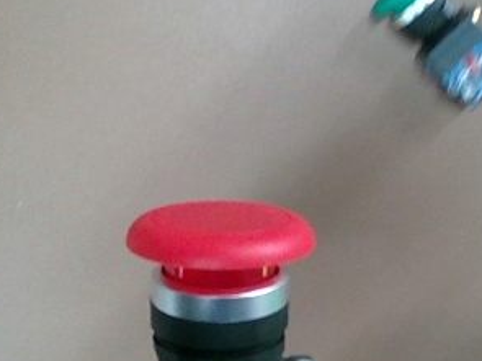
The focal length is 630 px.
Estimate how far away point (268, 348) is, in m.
0.134
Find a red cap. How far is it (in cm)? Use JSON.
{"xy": [216, 247], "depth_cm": 12.5}
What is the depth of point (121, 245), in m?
0.406
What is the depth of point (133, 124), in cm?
38.7
